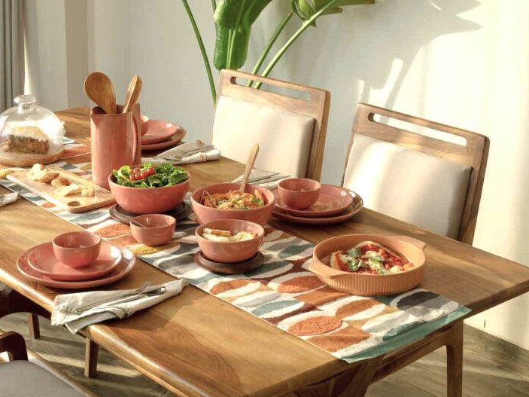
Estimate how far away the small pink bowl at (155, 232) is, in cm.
183.4
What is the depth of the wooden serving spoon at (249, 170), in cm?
200.2
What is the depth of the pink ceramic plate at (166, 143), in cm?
260.5
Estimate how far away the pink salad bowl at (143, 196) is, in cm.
197.2
